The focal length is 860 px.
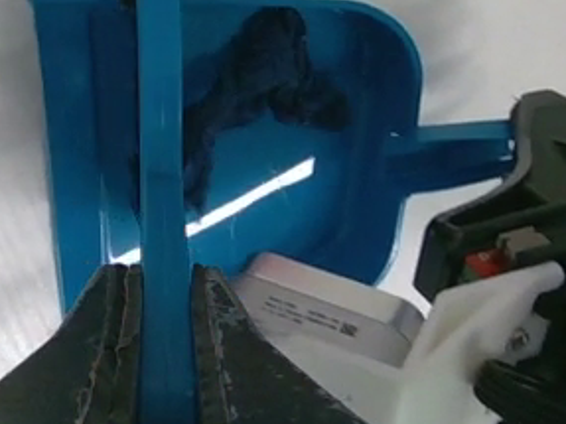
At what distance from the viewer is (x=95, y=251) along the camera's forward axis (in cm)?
26.5

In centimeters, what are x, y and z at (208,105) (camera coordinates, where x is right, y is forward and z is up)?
(-2.2, 25.8, 3.2)

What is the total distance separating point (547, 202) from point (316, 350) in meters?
0.093

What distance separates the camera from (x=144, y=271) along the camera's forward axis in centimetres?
12.0

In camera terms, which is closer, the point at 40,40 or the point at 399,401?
the point at 399,401

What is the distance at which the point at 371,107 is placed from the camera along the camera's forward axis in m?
0.285

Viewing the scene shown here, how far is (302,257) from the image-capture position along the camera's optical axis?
30.8 centimetres

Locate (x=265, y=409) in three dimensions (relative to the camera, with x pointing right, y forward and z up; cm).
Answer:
(-0.2, 8.6, -1.9)

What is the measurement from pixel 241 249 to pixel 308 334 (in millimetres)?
129

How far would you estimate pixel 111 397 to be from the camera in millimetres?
91

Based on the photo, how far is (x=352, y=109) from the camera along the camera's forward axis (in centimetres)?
28.6

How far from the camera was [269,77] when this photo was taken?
0.856 feet

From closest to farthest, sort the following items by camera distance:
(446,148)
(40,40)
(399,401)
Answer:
(399,401) < (40,40) < (446,148)

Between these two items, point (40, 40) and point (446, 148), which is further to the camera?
point (446, 148)

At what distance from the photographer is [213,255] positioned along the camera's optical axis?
11.52 inches

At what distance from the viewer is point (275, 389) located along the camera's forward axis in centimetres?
9.1

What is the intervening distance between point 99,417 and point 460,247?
0.127 metres

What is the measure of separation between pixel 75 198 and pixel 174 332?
0.485ft

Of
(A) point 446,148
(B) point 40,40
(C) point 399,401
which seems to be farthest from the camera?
(A) point 446,148

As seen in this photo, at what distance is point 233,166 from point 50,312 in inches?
3.05

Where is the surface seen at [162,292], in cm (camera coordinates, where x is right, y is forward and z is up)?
(-1.6, 11.8, -1.1)

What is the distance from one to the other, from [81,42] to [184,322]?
0.451 ft
